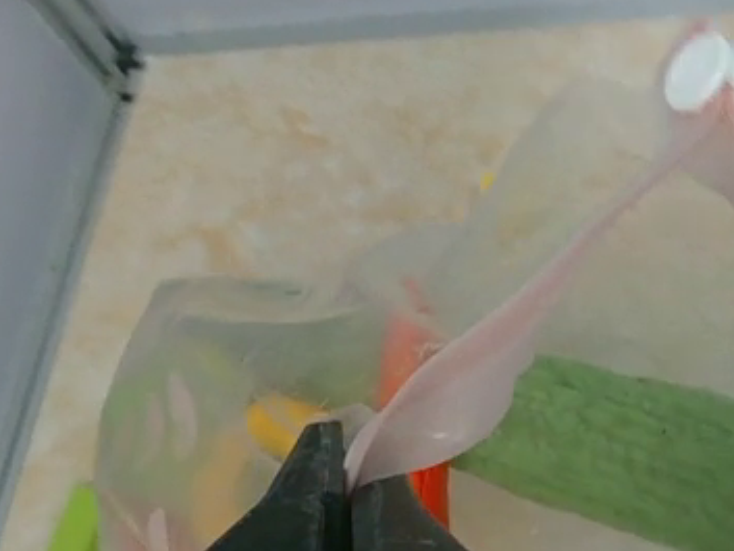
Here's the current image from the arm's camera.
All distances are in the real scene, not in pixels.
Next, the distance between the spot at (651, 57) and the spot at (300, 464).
475 mm.
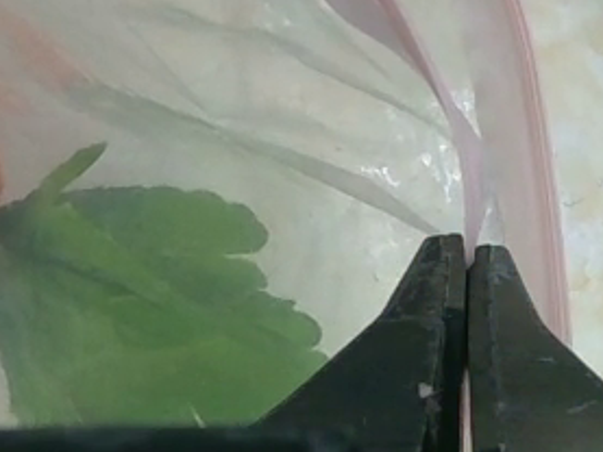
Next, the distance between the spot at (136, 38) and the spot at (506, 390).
236 mm.
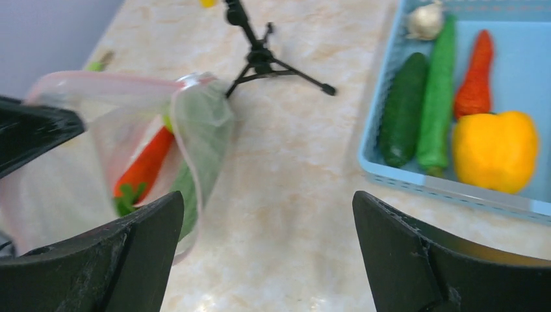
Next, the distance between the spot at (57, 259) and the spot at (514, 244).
379 mm.
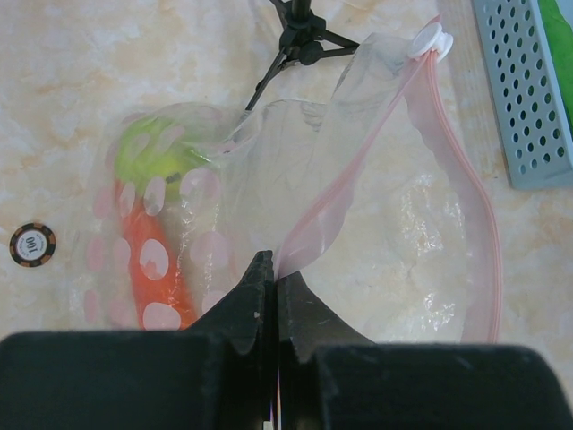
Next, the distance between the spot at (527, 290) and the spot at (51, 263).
432 mm.
